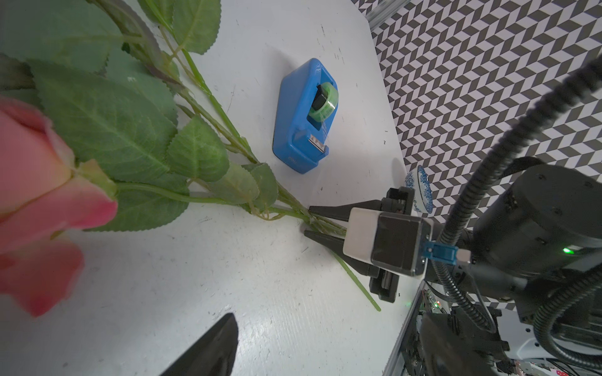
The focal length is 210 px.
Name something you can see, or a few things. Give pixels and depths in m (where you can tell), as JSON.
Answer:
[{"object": "peach bloom", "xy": [32, 169]}, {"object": "tape", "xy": [304, 113], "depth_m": 0.223}]

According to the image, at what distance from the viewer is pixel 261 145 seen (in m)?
0.218

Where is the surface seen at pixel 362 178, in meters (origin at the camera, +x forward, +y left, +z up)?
(0.385, -0.098, 0.026)

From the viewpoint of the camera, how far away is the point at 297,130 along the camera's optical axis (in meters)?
0.220

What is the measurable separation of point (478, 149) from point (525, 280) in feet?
1.618

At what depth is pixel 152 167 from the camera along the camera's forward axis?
0.383 ft

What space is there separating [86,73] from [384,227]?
161mm

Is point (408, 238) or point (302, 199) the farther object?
point (302, 199)

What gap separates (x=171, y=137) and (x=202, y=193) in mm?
54

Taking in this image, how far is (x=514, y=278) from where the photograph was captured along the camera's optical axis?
0.180 m

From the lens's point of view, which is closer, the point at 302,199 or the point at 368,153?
the point at 302,199

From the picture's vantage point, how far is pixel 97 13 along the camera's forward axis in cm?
10.2

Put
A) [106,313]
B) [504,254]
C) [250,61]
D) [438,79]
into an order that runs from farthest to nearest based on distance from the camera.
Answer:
[438,79]
[250,61]
[504,254]
[106,313]

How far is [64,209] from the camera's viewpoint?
0.078 metres

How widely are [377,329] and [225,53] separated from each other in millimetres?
396

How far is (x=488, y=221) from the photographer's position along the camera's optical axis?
0.535ft

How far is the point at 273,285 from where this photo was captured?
0.655 ft

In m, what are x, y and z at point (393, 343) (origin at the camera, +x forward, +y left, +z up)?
(0.354, -0.141, -0.238)
